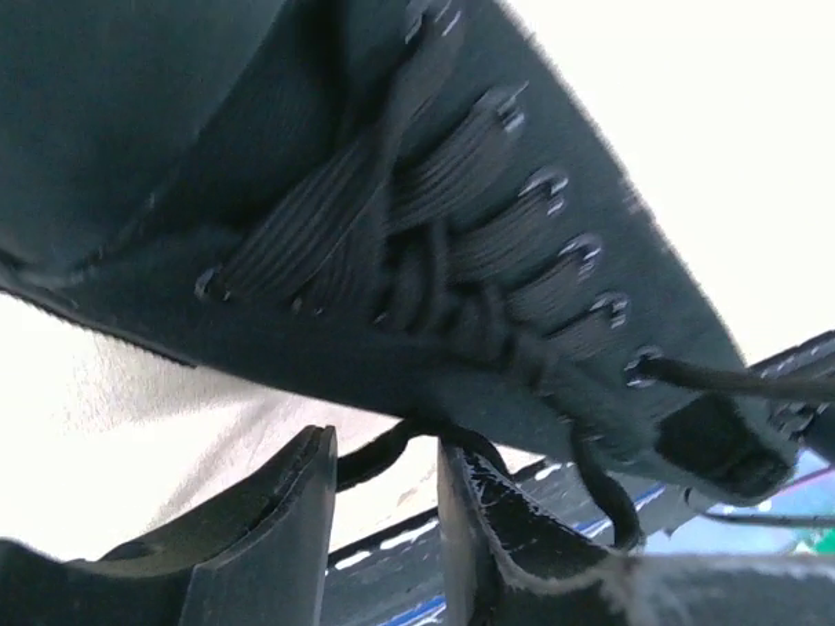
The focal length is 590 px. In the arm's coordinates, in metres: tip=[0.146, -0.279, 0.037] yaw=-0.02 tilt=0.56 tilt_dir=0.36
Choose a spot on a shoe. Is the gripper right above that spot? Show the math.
Shoe: at (320, 203)
Spot straight below the gripper: (340, 374)
Error right in the image ≈ -0.019 m
Error up in the image ≈ 0.073 m
Image right, in the arm's axes = (cos(yaw), sin(yaw)) = (cos(-0.02), sin(-0.02)) = (1.000, -0.020)
Image up, in the arm's axes = (-sin(yaw), cos(yaw)) = (0.020, 1.000)
Move = error right × image right + error up × image up = -0.019 × (1.000, -0.020) + 0.073 × (0.020, 1.000) = (-0.018, 0.073) m
New position = tip + move = (0.146, -0.279) + (-0.018, 0.073) = (0.128, -0.206) m
Length of the move = √((-0.018)² + 0.073²) = 0.075 m
Lined up (within 0.02 m)? 0.075 ≥ 0.02, so no
